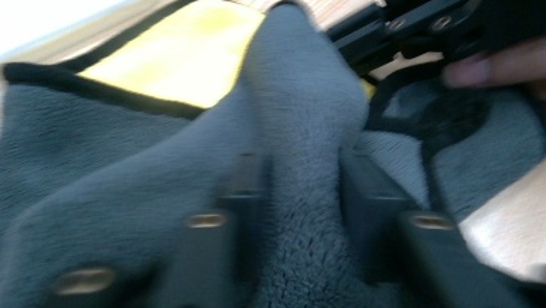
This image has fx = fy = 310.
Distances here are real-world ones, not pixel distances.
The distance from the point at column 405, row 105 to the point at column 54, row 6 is 22 cm.
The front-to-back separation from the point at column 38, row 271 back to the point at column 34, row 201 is 3 cm.
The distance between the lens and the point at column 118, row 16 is 20 cm.
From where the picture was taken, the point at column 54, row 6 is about 19 cm away.
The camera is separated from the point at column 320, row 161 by 10 cm.
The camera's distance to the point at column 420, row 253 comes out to 6 cm.
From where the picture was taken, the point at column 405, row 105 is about 17 cm away.
